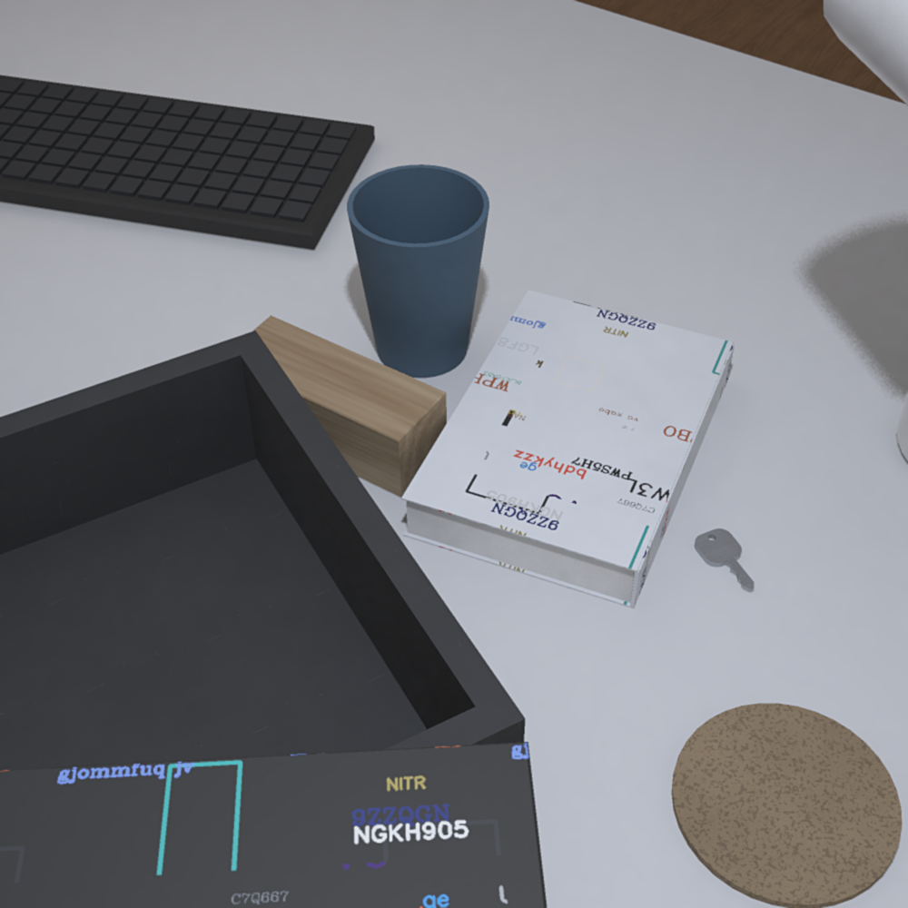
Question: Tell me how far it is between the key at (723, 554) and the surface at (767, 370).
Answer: 145 mm

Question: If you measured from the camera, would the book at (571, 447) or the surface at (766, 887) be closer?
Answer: the surface at (766, 887)

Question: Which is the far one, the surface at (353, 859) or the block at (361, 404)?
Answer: the block at (361, 404)

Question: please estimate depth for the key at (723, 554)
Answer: 656 mm

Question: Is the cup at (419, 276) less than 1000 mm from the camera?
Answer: yep

